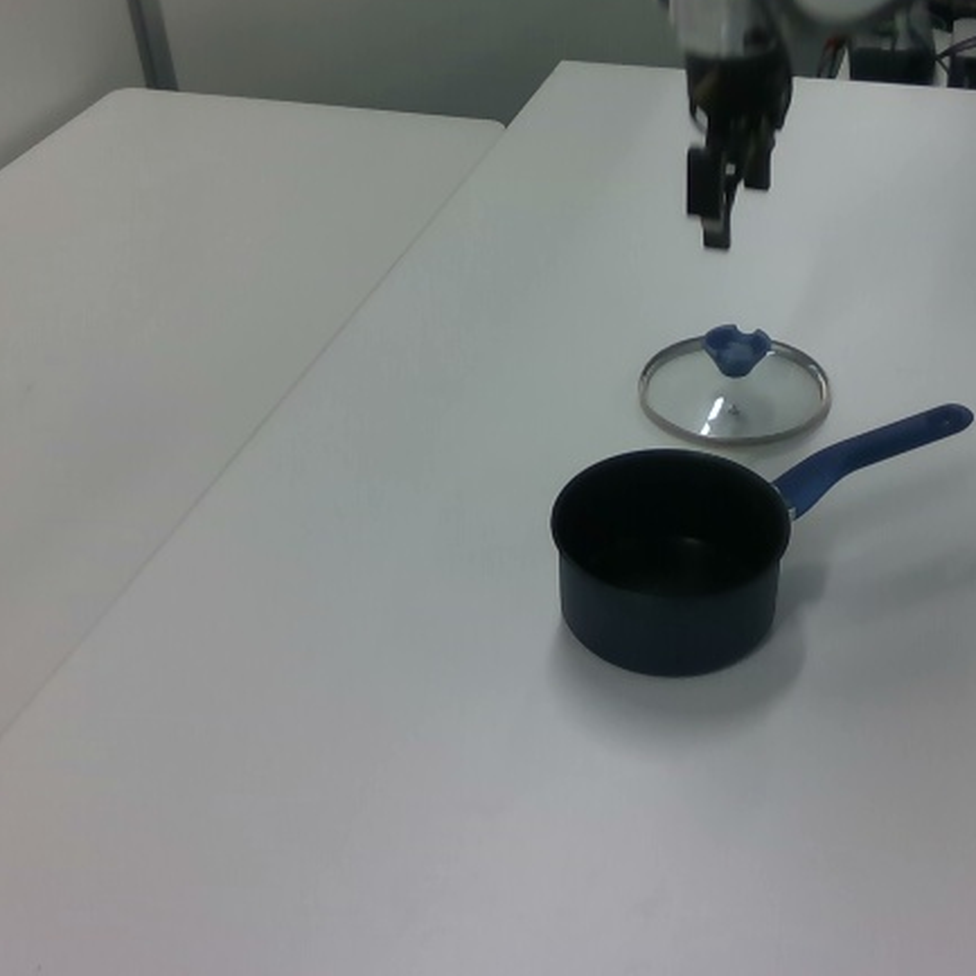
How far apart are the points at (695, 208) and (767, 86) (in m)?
0.105
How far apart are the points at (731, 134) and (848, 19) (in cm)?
18.8
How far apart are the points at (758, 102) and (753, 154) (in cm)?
11.7
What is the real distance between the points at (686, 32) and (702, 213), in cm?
13.7
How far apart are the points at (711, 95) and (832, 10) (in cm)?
17.8
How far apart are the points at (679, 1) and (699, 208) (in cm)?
15.7
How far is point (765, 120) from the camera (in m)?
1.087
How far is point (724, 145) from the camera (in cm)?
105.5
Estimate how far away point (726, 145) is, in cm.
105.4
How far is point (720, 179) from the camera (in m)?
1.047
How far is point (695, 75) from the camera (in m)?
1.038
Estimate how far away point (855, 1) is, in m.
0.858
